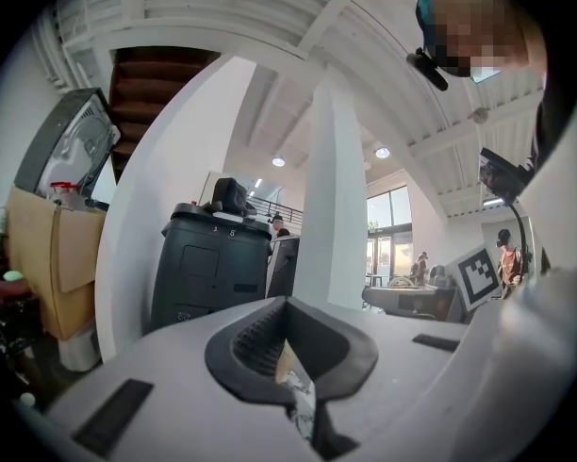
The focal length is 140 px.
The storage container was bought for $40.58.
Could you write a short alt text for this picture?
A fisheye view from a gripper shows a bright, white-walled workspace with a large dark container and people in the background.
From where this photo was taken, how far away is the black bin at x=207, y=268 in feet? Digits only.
1.8
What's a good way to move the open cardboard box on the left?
Support it from underneath with both hands.
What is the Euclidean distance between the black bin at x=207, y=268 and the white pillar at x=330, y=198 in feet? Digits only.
1.9
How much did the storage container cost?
The storage container cost $40.58.
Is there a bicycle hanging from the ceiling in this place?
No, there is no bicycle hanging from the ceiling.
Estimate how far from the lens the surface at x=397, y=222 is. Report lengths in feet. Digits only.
15.2
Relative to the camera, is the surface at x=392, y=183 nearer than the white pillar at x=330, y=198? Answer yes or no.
No.
